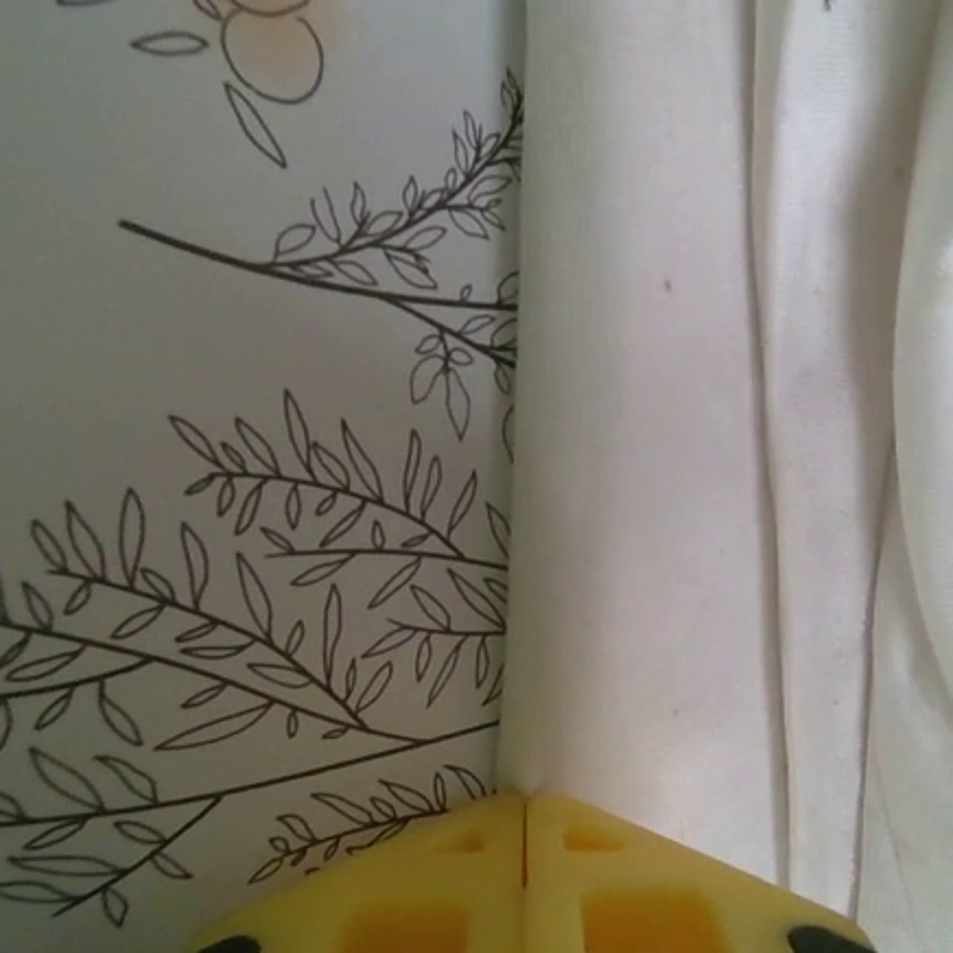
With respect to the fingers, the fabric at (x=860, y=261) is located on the right.
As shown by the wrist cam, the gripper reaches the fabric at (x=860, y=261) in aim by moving up.
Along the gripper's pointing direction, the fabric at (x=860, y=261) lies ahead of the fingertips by 1.6 inches.
